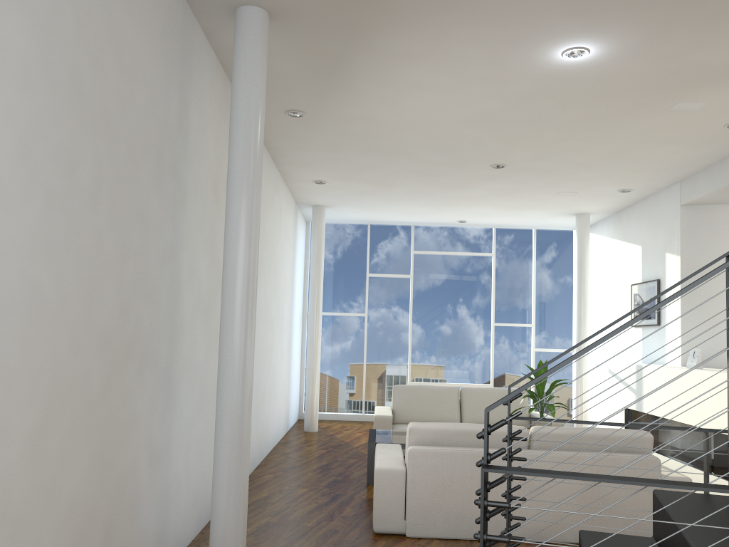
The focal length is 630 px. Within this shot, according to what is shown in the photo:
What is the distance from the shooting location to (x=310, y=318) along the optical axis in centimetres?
671

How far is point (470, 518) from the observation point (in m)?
3.17

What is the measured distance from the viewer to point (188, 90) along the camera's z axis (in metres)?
2.75

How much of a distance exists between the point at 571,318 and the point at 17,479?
7.10 m

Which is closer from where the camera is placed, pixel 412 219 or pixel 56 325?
pixel 56 325

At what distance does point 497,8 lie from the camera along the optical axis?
8.77ft

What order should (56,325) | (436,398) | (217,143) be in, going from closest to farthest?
(56,325), (217,143), (436,398)

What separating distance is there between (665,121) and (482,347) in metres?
4.19

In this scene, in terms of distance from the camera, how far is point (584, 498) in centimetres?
317

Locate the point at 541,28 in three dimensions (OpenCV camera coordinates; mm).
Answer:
(794, -1172, 2832)

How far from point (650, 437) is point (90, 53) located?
9.96 feet

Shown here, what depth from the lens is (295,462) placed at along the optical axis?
4.98 m

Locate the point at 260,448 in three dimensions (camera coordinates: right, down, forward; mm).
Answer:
(-811, 1238, 4939)

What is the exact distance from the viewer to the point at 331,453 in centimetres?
543

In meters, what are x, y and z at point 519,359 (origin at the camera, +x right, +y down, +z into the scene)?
(1.89, 0.85, 7.71)

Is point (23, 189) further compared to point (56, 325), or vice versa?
point (56, 325)

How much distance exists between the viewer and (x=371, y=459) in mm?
4313

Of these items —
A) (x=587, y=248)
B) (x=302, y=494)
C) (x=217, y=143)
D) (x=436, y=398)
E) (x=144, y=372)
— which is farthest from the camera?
(x=587, y=248)

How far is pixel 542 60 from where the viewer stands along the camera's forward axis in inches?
124

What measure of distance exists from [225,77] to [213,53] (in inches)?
10.6

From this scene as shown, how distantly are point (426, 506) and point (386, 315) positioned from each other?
4.64 meters

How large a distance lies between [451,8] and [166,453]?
2.22m
